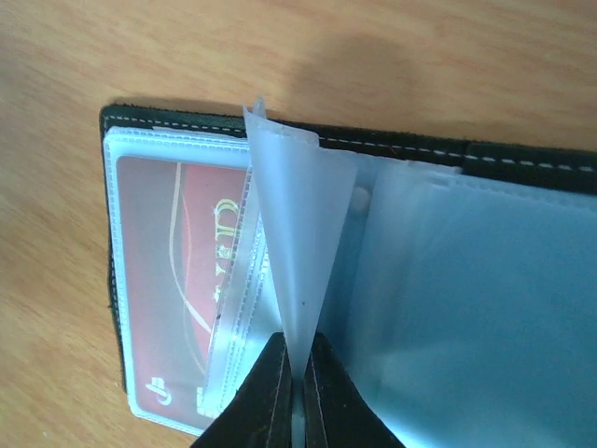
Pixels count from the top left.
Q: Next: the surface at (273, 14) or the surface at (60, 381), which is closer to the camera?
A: the surface at (273, 14)
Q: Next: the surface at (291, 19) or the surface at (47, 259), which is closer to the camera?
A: the surface at (291, 19)
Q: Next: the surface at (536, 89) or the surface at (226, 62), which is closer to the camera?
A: the surface at (536, 89)
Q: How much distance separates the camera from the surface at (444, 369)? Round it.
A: 8 centimetres
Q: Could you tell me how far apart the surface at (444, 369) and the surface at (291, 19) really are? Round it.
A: 9 centimetres
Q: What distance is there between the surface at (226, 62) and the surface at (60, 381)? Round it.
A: 15 centimetres
